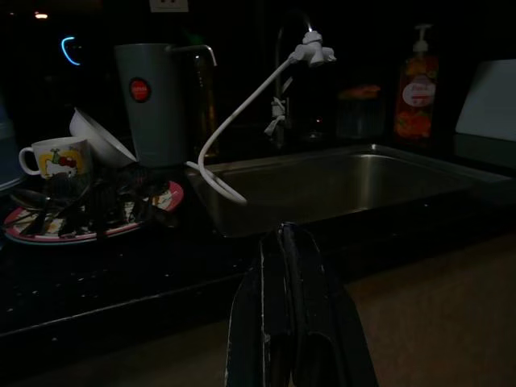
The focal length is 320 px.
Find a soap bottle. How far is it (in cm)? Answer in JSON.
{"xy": [416, 93], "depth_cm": 78.4}
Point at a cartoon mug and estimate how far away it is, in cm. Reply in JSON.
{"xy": [67, 155], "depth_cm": 52.9}
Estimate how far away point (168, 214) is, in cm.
36.8
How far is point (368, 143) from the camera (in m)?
0.868
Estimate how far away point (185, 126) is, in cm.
68.1
